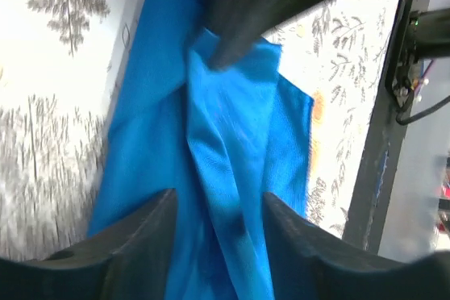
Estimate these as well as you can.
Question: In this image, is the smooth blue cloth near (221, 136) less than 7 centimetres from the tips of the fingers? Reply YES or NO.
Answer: YES

